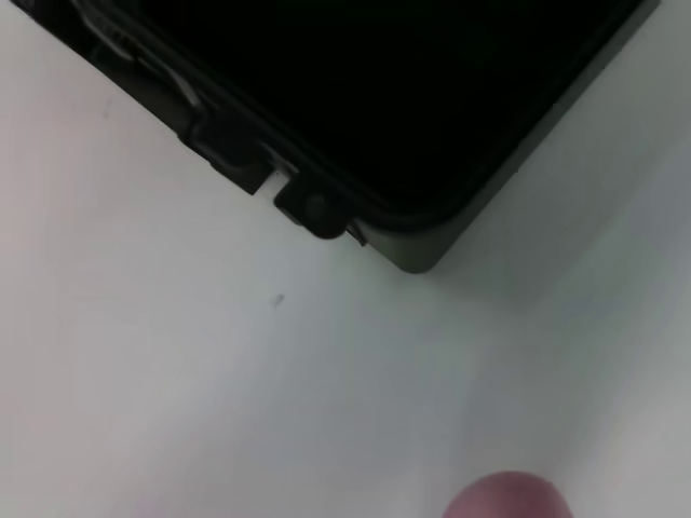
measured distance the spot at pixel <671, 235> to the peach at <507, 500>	11.5 cm
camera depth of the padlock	padlock not found
